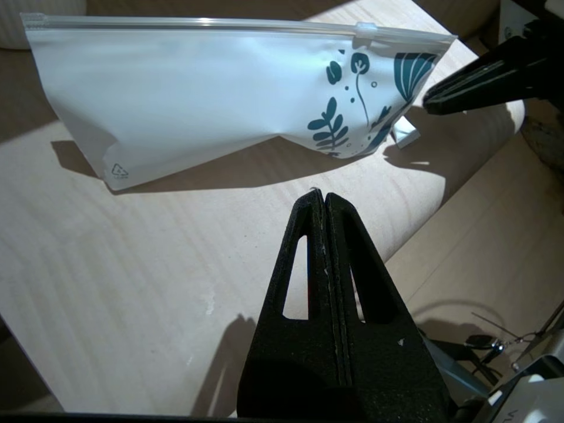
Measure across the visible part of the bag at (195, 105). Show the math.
Real size ≈ 21.6 cm
Endpoints: (49, 101), (405, 111)
Size in the image = √((405 - 49)² + (111 - 101)²) = 356 px
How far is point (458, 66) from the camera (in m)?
0.388
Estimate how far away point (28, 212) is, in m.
0.216
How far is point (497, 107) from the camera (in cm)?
37.8
